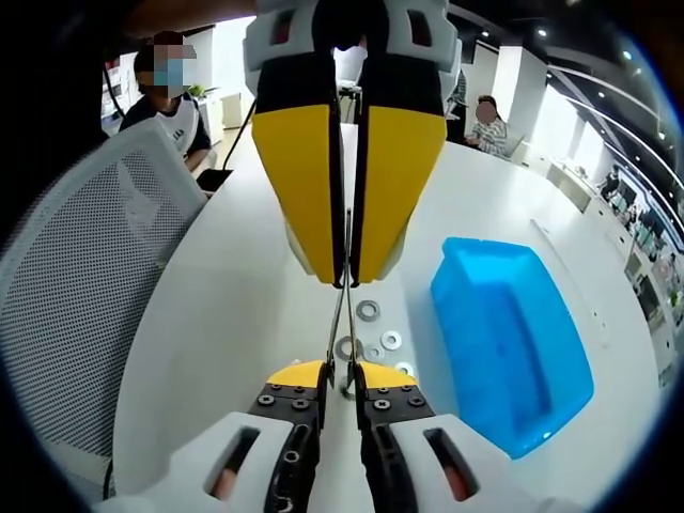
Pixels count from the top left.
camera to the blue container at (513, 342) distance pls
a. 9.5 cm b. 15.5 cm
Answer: b
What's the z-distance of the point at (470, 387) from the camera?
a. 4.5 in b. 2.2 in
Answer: a
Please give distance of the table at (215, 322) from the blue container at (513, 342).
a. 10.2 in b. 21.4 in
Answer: a
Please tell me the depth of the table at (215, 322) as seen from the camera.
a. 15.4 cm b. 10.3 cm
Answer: a
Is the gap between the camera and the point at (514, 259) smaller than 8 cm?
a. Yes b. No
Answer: b
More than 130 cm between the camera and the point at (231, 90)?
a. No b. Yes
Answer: b
